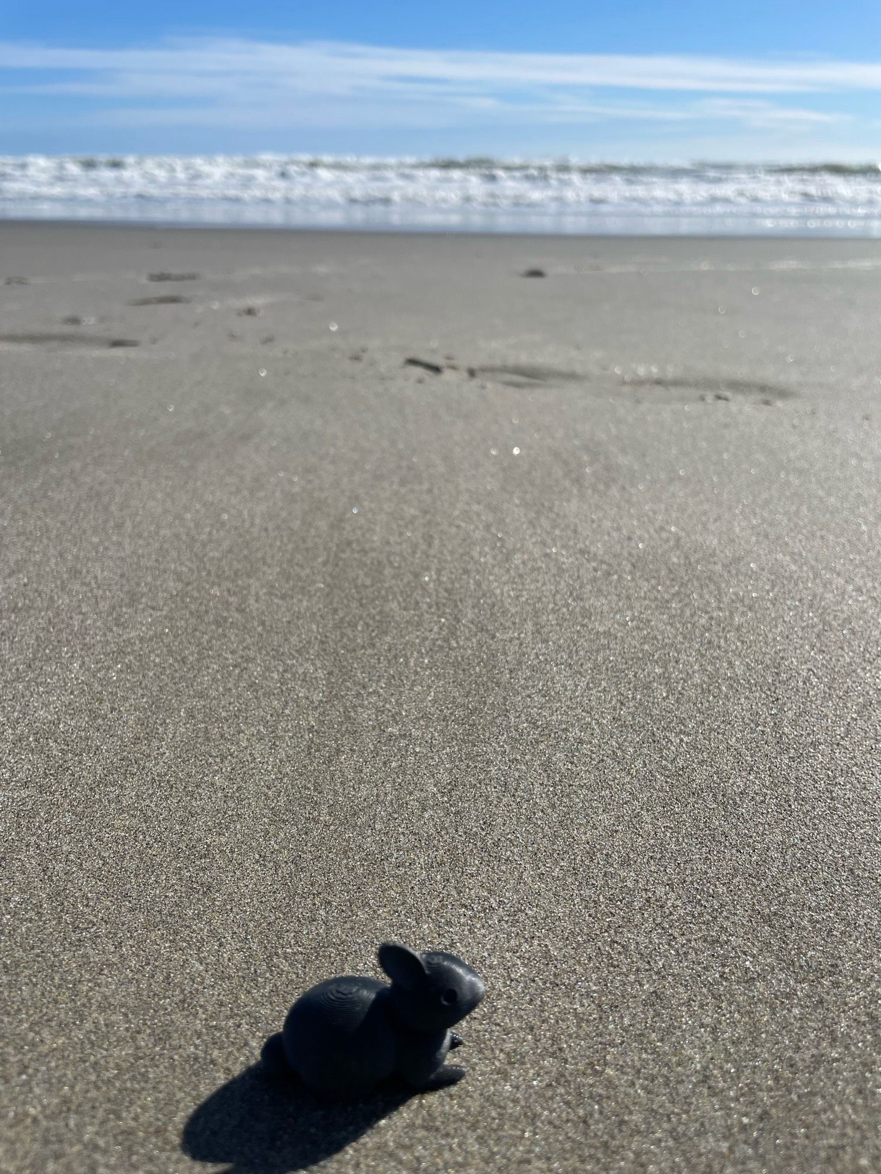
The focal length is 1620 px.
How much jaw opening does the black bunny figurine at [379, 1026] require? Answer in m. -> That'd be about 0.033 m.
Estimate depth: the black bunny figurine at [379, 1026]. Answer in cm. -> I'd say 42.0 cm.
